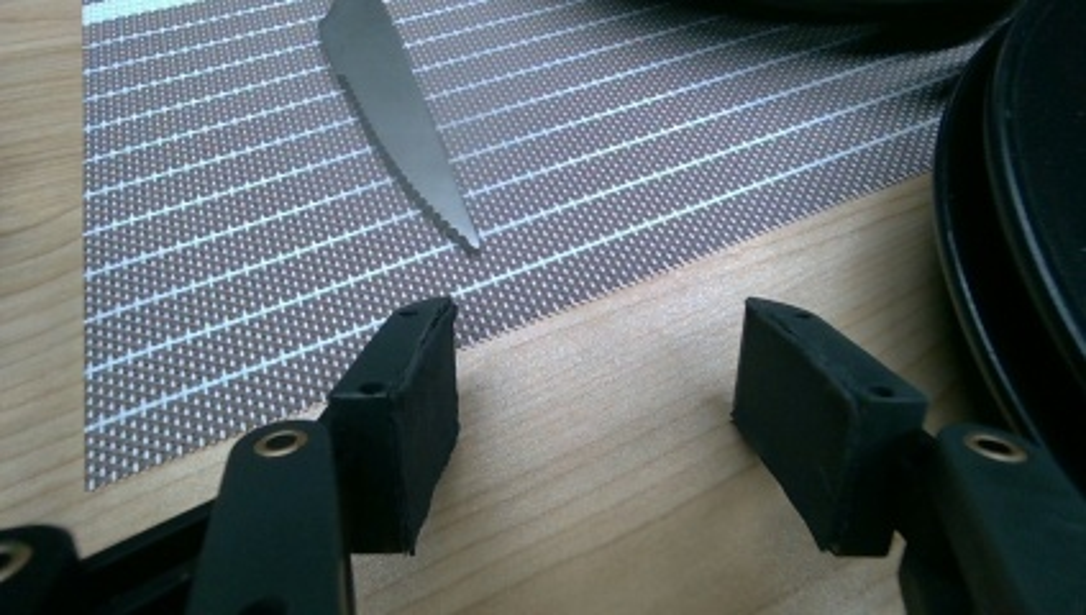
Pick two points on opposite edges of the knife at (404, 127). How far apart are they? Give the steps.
Actual size ≈ 1.6 cm
Opposite edges: (373, 142), (429, 116)
Apparent size = √((429 - 373)² + (142 - 116)²) = 62 px
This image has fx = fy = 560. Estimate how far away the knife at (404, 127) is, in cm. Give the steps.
Depth = focal length · actual size / apparent size = 560 · 1.6 / 62 = 14.5 cm
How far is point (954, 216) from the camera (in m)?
0.100
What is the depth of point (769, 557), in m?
0.094
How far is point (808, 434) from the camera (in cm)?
7.4
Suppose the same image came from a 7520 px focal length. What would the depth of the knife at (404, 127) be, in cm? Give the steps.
Depth = focal length · actual size / apparent size = 7520 · 1.6 / 62 = 194.1 cm
